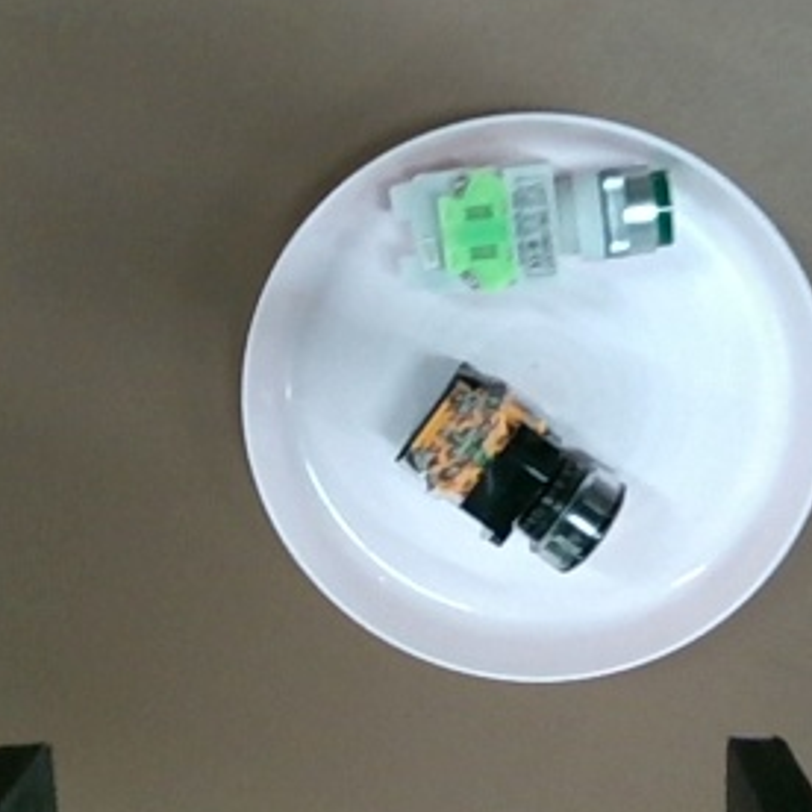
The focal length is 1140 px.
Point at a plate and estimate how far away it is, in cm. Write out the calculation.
Location: (678, 363)
Opposite edges: (538, 116), (538, 681)
Size in the image = 681 − 116 = 565 px
True size ≈ 18.5 cm
Distance = focal length × true size ÷ size in the image = 1140 × 18.5 ÷ 565 = 37.3 cm
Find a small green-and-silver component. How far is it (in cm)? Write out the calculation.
Location: (495, 225)
Opposite edges: (413, 235), (671, 213)
Size in the image = √((671 − 413)² + (235 − 213)²) = 259 px
True size ≈ 7.7 cm
Distance = focal length × true size ÷ size in the image = 1140 × 7.7 ÷ 259 = 33.9 cm
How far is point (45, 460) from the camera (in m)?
0.39
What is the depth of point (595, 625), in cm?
38.1
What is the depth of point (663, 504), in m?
0.37
